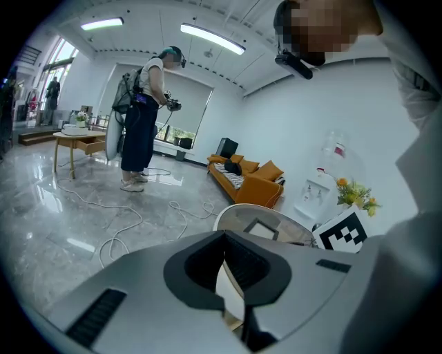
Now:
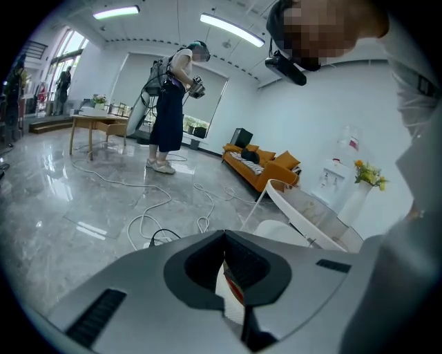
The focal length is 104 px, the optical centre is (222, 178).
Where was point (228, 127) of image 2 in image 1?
[214, 137]
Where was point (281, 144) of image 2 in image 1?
[265, 154]
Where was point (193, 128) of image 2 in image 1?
[179, 139]
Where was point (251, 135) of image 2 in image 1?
[237, 144]
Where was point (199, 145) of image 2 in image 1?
[186, 156]
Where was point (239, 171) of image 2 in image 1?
[222, 184]
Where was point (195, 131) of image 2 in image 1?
[181, 142]
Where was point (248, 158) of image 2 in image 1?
[231, 170]
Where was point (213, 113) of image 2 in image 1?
[198, 123]
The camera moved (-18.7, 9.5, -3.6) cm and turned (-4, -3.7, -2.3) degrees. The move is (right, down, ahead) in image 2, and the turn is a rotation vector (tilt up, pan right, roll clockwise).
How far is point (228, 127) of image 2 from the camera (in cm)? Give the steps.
Same point in image 1: (214, 137)
Lens distortion: small
Corrected for the turn = (214, 137) rotated by (4, 3.7, 2.3) degrees = (222, 128)
Shift in x = 222 - 228 = -6 px, too small to triangulate
Depth ≈ 305.2 cm
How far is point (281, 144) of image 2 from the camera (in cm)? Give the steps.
Same point in image 1: (265, 154)
Lens distortion: too large to triangulate
Depth ≈ 176.5 cm
